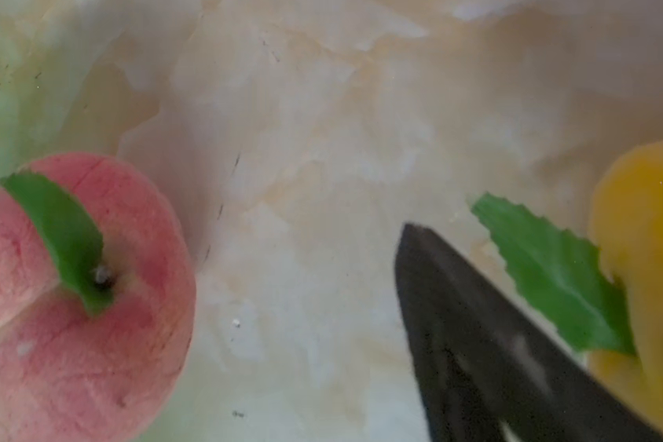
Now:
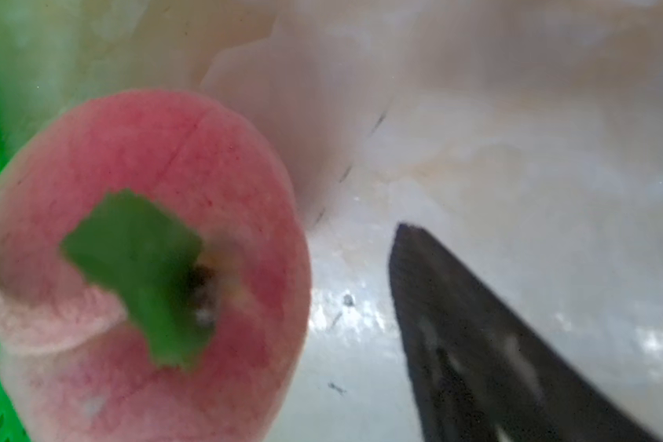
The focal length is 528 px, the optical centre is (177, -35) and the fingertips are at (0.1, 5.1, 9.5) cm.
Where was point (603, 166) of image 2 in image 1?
[370, 161]
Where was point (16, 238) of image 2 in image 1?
out of view
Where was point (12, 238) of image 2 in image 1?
out of view
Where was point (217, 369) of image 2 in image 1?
[115, 325]
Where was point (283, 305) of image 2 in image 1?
[165, 287]
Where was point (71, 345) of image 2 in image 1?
[8, 319]
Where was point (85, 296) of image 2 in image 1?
[18, 273]
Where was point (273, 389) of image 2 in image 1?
[159, 348]
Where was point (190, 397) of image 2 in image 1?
[95, 342]
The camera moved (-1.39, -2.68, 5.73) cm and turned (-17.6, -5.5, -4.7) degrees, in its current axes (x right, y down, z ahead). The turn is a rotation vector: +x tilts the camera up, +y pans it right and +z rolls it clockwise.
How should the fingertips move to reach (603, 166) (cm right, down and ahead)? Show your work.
Same point in image 1: (370, 161)
Lens distortion: small
Without the rotation = (370, 161) rotated by (17.6, 5.5, 4.7) degrees = (405, 11)
Shift in x = 405 - 603 = -198 px
Pixels from centre = 405 - 177 = 228 px
Depth = (focal length * move right - pixels from centre * move ahead) / shift = (528 * (-1.39) - 228 * 5.73) / (-198) = (-733.92 - 1306.44) / (-198) = -2040.36 / (-198) = 10.3 cm
Right of the camera: about 8.3 cm
Down from the camera: about 3.7 cm
Offset = (right, down, depth) - fingertips = (8.3, 3.7, 10.3) - (0.1, 5.1, 9.5) = (8.2, -1.4, 0.8) cm
Would closing now pinch that exact spot? no
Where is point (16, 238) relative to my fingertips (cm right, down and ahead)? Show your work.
Same point in image 1: out of view, so can't triangulate
Depth by eye: about 9.3 cm
Right of the camera: about -2.8 cm
Down from the camera: about 4.5 cm
Offset = (right, down, depth) - fingertips = (-2.8, 4.5, 9.3) - (0.1, 5.1, 9.5) = (-2.9, -0.6, -0.2) cm
Would closing now pinch that exact spot? maybe
